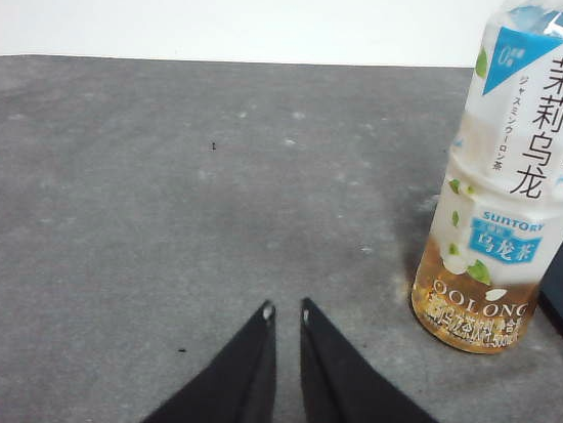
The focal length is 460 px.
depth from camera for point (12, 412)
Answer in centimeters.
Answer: 22.4 cm.
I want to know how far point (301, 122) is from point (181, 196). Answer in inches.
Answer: 7.6 in.
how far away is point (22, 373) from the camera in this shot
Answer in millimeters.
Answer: 242 mm.
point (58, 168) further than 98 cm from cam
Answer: No.
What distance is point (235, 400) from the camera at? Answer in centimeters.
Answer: 7.7 cm.
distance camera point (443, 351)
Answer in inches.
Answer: 10.3 in.
